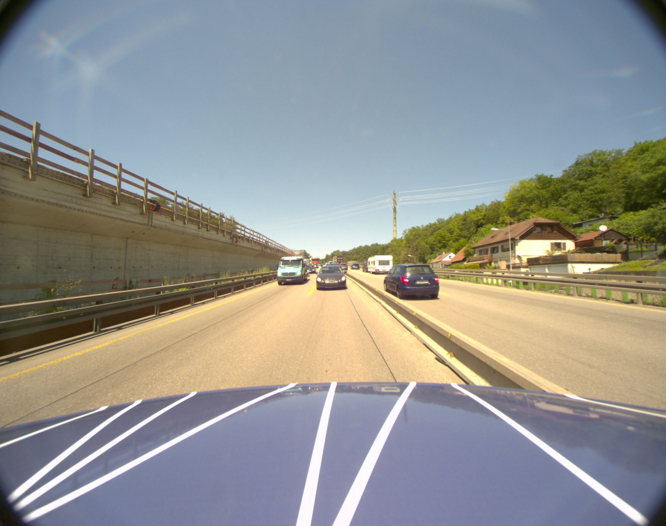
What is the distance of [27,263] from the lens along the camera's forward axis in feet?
24.8

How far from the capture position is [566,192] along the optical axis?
74.2 m

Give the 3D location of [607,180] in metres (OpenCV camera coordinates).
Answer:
(71.26, -22.27, 60.95)

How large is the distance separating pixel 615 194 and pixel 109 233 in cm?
8611

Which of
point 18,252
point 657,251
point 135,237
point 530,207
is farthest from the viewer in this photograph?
point 530,207

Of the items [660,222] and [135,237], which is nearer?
[135,237]

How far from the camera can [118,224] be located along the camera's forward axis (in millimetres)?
9753

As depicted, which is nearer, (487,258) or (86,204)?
(86,204)

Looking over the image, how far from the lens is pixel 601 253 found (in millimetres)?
29722

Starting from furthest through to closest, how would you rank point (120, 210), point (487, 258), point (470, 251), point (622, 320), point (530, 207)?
point (530, 207)
point (470, 251)
point (487, 258)
point (120, 210)
point (622, 320)

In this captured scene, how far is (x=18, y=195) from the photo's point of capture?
6.57 meters

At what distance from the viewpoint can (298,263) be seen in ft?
64.7

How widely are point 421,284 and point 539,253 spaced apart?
4272 cm

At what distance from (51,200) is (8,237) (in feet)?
5.22

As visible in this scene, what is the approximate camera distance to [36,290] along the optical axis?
21.6 ft

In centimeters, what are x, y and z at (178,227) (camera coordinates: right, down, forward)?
(-901, -221, 1350)

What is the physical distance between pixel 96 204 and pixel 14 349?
607cm

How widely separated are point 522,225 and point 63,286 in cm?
5420

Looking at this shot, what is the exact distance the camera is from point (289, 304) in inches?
394

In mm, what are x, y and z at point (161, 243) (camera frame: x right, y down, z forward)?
(-9896, -1252, 13410)

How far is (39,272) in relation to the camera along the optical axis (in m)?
7.89

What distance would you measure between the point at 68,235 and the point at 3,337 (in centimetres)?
686

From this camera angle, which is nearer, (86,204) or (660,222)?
(86,204)
